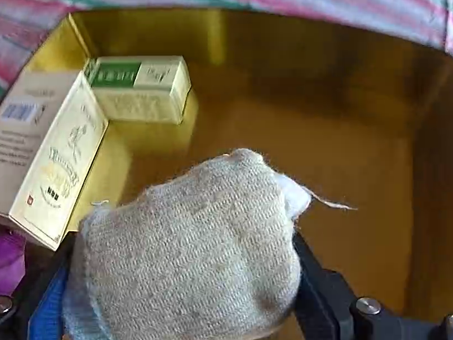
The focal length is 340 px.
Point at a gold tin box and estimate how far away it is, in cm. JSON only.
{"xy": [439, 146], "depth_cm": 16.0}
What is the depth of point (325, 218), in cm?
17.4
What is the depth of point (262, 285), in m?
0.084
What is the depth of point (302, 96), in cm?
21.8
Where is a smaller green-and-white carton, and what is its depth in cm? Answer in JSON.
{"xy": [140, 88], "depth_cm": 20.8}
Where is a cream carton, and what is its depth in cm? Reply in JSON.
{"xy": [35, 163], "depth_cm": 16.5}
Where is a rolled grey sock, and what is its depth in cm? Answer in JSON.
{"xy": [190, 257], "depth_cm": 8.9}
